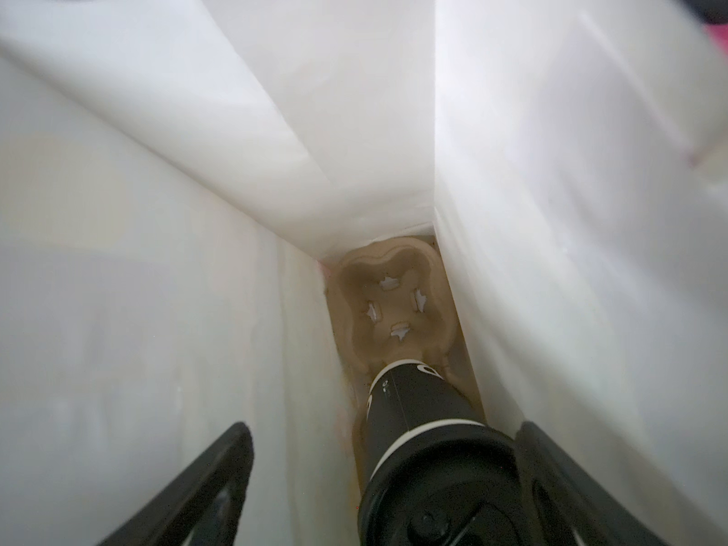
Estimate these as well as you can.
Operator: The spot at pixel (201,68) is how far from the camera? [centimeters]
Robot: 7.7 centimeters.
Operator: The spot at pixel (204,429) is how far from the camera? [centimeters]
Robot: 11.3 centimeters.
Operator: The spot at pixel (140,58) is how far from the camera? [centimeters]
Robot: 7.2 centimeters.
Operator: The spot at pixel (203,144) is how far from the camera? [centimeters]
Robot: 10.7 centimeters.
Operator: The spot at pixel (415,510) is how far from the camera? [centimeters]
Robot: 13.1 centimeters.
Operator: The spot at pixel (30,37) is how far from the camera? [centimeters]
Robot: 6.5 centimeters.
